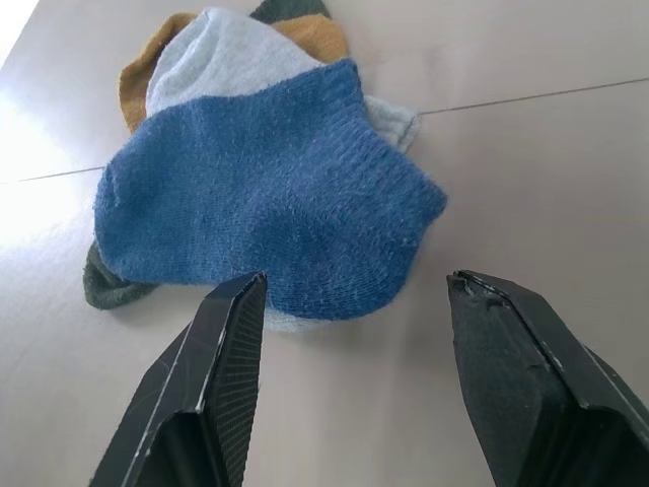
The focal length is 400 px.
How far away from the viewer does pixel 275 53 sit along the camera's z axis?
0.188 m

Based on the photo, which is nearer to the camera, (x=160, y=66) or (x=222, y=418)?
(x=222, y=418)

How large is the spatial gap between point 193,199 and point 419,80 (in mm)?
105

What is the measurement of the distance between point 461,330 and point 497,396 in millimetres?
21

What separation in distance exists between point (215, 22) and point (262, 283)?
0.162 meters

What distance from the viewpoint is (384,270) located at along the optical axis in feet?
0.357

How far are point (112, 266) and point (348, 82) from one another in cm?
12.7

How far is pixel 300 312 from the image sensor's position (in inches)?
4.71

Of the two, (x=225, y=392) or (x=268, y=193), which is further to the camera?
(x=268, y=193)

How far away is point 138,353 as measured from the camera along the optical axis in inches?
7.74

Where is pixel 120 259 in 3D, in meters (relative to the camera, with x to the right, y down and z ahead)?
(-0.088, 0.007, 0.175)

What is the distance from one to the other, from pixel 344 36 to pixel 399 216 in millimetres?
124

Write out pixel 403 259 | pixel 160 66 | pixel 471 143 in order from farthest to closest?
pixel 160 66 → pixel 471 143 → pixel 403 259

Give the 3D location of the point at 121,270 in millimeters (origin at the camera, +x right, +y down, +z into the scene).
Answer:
(-87, 12, 175)

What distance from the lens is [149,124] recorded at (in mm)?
180

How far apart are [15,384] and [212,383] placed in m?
0.261

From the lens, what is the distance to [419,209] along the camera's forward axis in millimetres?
110

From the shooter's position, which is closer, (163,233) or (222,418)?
(222,418)

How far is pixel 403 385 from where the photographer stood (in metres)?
0.121

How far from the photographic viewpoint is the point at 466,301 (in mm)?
88

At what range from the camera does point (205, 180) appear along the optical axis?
16.6 cm

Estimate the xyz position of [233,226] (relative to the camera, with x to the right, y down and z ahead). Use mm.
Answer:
(-31, -6, 146)

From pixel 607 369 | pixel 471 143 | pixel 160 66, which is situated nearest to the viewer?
pixel 607 369
